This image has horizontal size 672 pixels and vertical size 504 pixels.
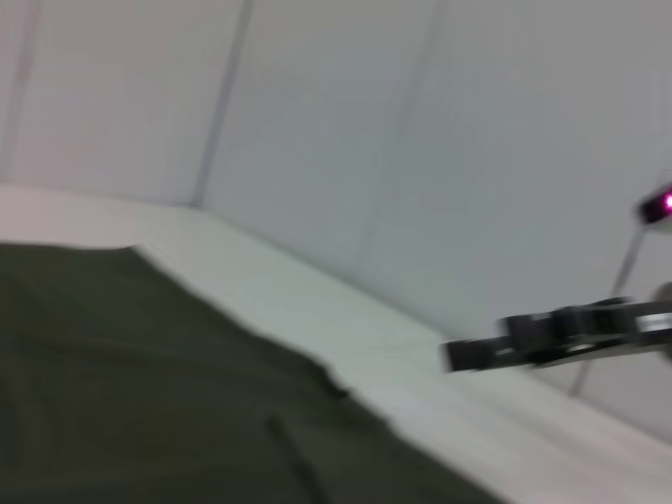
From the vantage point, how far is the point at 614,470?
2.112ft

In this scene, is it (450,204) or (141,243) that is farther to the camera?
(450,204)

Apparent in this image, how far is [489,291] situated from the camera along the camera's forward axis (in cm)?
96.0

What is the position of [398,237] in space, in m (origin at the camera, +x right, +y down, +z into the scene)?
(0.114, -0.030, 1.054)

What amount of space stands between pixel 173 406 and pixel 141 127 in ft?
2.460

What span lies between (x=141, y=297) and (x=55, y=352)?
0.577ft

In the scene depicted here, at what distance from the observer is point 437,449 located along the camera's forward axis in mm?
552

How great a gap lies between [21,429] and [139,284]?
33.2 centimetres

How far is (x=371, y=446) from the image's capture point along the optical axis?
0.509m

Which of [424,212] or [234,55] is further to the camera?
[234,55]

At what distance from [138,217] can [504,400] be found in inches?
24.11

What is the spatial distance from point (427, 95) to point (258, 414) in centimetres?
67.5

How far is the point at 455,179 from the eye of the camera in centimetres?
99.5

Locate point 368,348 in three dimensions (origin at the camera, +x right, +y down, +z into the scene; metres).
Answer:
(0.046, 0.109, 0.760)

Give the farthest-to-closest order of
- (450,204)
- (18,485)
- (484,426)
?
1. (450,204)
2. (484,426)
3. (18,485)

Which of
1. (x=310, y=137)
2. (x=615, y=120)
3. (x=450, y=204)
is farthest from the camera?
(x=310, y=137)

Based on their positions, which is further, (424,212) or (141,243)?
(424,212)

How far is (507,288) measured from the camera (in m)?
0.945

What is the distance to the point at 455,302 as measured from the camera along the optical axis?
3.258ft

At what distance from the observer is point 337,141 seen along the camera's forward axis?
3.676 feet

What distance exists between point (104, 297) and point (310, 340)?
22.3 centimetres

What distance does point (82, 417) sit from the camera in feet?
1.392

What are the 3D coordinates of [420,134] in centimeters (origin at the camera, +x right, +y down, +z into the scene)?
(14.7, -19.5, 102.9)
